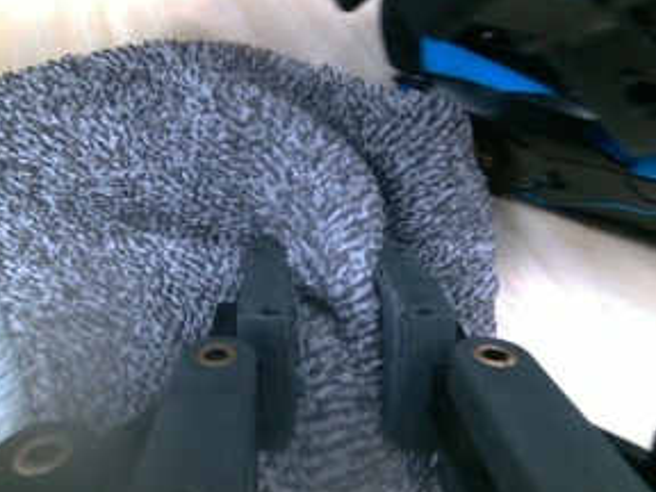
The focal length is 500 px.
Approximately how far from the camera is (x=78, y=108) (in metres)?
0.09

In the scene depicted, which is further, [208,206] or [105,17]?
[105,17]

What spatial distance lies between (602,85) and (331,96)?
4.7 centimetres

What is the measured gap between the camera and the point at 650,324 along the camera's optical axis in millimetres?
119

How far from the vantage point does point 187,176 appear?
86mm

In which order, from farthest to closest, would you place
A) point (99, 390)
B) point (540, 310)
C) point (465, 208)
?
point (540, 310) → point (465, 208) → point (99, 390)

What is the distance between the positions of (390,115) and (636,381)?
81 mm

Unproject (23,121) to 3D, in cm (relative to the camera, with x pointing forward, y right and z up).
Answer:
(8.4, -5.5, 2.2)

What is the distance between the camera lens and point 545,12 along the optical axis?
71mm

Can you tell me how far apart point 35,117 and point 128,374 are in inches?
1.95

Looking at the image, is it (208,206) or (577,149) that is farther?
(577,149)

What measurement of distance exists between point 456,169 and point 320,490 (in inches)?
2.37

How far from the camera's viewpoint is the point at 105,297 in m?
0.08

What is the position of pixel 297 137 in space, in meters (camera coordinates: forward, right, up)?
(0.088, -0.006, 0.019)

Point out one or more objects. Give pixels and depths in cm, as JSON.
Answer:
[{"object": "grey terry cloth", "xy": [142, 190], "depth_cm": 8.5}, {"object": "car", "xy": [597, 169], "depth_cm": 11.2}]

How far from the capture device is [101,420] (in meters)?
0.07

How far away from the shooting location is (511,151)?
10.5 centimetres

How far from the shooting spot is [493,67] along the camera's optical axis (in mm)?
116
